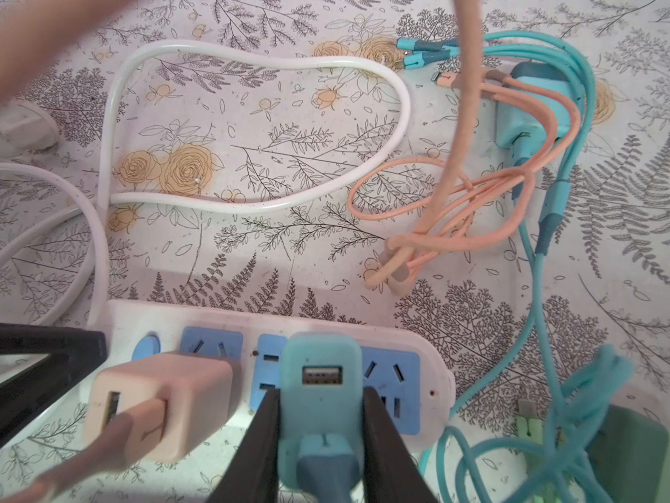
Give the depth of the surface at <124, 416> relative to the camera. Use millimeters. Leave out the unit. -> 85
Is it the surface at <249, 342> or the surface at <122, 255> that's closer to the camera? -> surface at <249, 342>
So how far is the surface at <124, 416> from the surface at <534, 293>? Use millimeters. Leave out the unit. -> 199
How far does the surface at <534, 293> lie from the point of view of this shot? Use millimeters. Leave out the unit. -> 167
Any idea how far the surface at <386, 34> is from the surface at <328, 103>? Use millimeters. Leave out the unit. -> 77
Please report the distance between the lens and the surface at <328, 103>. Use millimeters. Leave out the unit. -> 214
